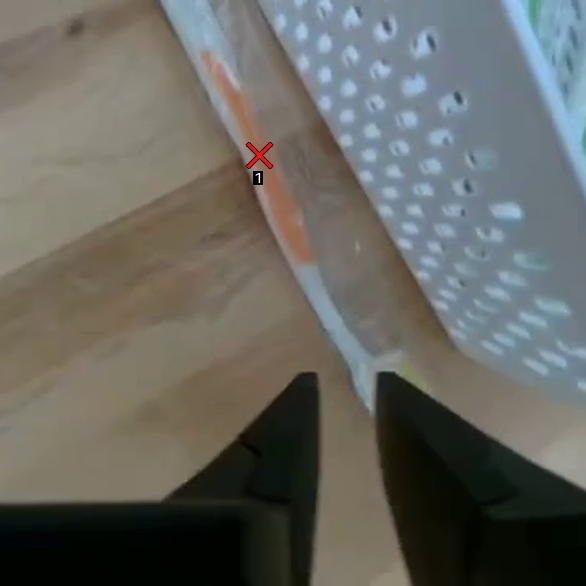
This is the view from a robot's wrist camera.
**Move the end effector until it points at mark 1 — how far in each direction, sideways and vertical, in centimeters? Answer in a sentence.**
To face mark 1 head-on, the hand should translate 2.1cm left and 4.2cm up.

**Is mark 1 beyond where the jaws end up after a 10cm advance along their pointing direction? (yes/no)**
no

